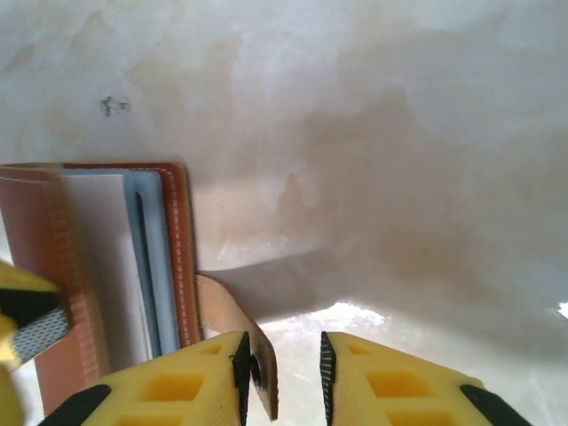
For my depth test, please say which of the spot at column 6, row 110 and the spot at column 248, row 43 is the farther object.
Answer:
the spot at column 6, row 110
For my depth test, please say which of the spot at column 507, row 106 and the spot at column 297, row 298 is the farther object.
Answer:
the spot at column 297, row 298
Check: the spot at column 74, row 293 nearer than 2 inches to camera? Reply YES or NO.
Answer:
NO
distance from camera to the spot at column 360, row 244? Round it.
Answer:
4 inches
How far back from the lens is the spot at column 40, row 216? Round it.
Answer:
4 inches
